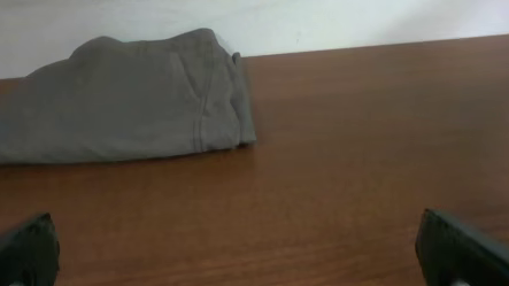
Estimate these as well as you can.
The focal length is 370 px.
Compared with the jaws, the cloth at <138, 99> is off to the left.
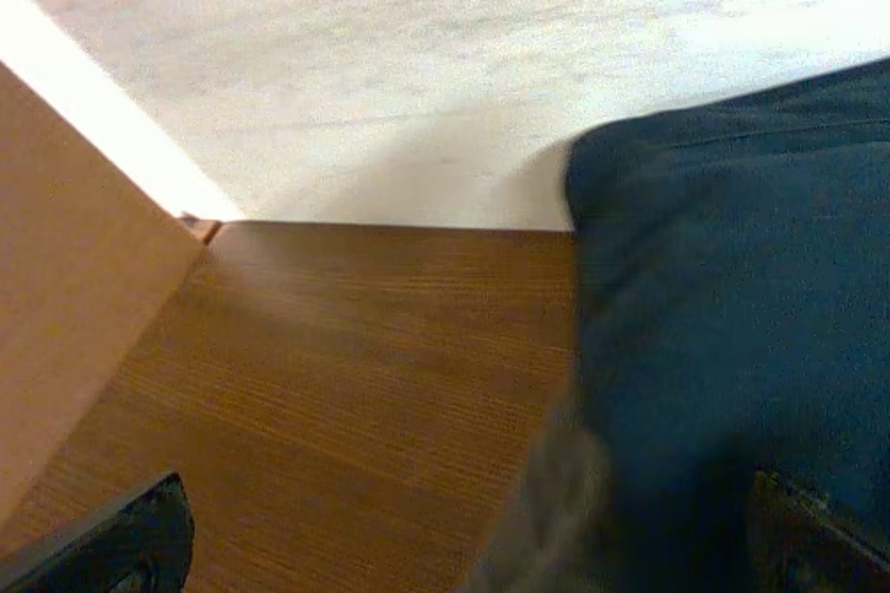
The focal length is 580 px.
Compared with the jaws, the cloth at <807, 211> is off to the right.
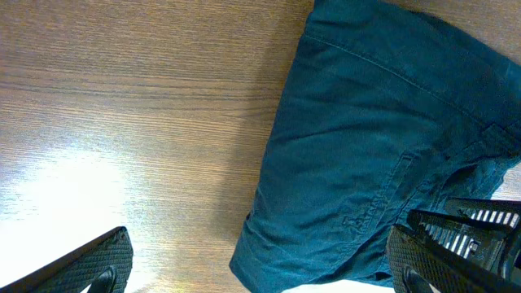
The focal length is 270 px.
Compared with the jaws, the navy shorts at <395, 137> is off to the right.
